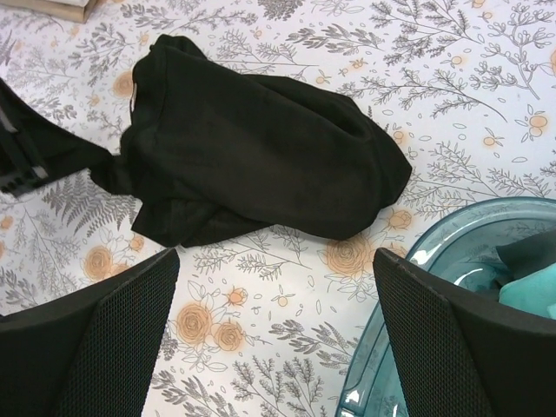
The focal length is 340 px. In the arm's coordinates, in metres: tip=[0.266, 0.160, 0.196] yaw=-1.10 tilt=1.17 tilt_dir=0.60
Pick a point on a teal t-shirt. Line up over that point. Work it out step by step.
Teal t-shirt: at (530, 291)
Going straight down, the gripper lands at: (335, 284)
Gap right in the image ≈ 0.121 m
Gap up in the image ≈ -0.013 m
Image right, in the arm's axes = (cos(yaw), sin(yaw)) = (cos(-1.10), sin(-1.10)) = (0.454, -0.891)
Image up, in the arm's axes = (-sin(yaw), cos(yaw)) = (0.891, 0.454)
Move = gap right * image right + gap up * image up = 0.121 * (0.454, -0.891) + (-0.013) * (0.891, 0.454) = (0.043, -0.114) m
Goal = tip + move = (0.266, 0.160) + (0.043, -0.114) = (0.309, 0.046) m
Length of the move = sqrt(0.043^2 + (-0.114)^2) = 0.122 m
Lined up before moving (within 0.02 m)? 0.122 >= 0.02, so no
